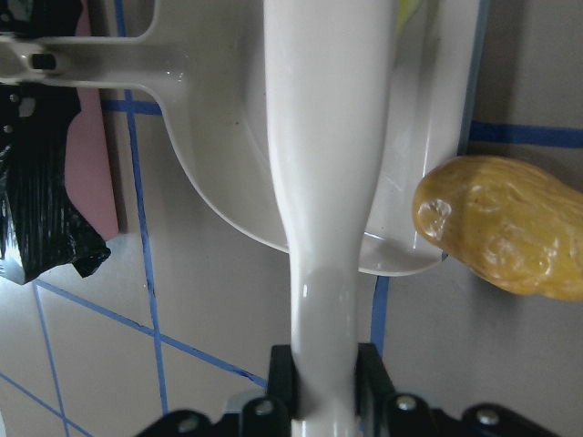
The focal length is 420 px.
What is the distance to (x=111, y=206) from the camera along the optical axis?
1.285ft

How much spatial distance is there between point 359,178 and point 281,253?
7.56 inches

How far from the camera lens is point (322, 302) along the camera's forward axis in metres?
0.14

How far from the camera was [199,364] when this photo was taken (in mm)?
415

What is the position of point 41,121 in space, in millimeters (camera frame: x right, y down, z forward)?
(-190, -70, 312)

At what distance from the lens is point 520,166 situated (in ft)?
0.66

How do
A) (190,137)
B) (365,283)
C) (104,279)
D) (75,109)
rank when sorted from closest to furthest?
1. (190,137)
2. (365,283)
3. (75,109)
4. (104,279)

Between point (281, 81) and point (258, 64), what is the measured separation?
16.0 centimetres

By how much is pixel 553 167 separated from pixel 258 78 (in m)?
0.18

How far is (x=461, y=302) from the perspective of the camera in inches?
10.30

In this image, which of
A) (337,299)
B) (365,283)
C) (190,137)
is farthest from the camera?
(365,283)

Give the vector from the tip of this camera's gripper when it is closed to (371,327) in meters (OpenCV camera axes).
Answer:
(0.042, 0.020, 0.141)

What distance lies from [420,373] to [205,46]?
0.865ft

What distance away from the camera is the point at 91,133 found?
359 millimetres

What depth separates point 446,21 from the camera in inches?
8.64

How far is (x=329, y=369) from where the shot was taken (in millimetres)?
141

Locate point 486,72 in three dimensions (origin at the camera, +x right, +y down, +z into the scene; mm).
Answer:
(99, -75, 219)

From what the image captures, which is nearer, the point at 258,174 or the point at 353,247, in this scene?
the point at 353,247

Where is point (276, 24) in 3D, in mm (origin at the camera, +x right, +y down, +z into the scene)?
(-6, -60, 131)

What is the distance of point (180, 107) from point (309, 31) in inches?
6.43

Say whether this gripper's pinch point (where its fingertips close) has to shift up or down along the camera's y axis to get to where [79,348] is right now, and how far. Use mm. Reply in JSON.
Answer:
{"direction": "down", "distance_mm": 109}

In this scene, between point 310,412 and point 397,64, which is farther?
point 397,64

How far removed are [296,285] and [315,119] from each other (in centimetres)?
5.6

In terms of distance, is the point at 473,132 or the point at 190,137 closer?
the point at 473,132

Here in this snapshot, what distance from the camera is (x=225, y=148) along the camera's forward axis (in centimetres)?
29.0

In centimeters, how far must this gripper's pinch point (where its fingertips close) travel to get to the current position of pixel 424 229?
9.8

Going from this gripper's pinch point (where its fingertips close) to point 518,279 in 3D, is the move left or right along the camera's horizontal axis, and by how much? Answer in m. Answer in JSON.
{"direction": "right", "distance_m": 0.094}
